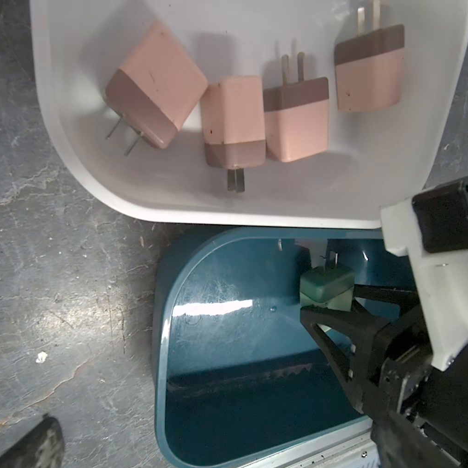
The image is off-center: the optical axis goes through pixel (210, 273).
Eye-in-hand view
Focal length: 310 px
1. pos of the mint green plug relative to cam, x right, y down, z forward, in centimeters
(9.0, 1.1, 25.2)
